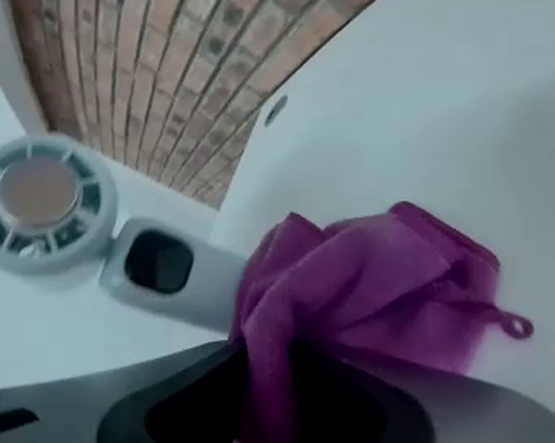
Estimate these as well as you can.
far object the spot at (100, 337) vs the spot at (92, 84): spot at (100, 337)
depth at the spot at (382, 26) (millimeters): 226
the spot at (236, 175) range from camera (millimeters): 438
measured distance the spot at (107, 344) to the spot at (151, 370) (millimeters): 1089
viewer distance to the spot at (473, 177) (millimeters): 105
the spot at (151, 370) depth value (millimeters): 69
